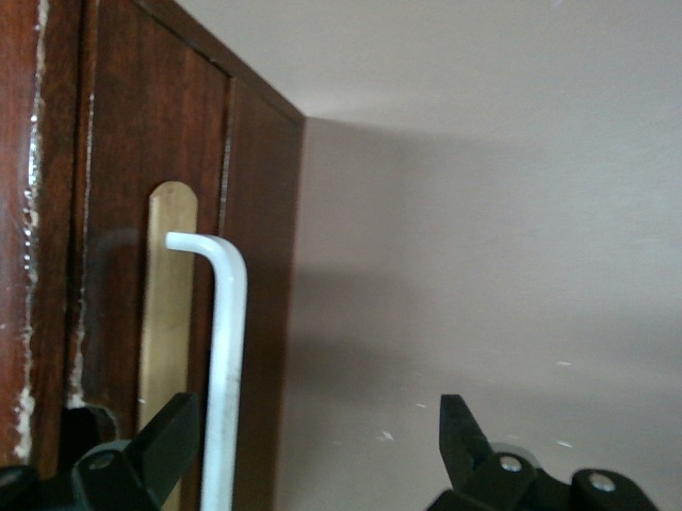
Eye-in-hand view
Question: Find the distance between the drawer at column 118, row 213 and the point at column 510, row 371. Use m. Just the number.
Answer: 0.258

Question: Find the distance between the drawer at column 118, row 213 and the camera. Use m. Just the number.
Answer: 0.145

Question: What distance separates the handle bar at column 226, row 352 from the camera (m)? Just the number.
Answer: 0.164

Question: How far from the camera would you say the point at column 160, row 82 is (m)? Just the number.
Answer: 0.159

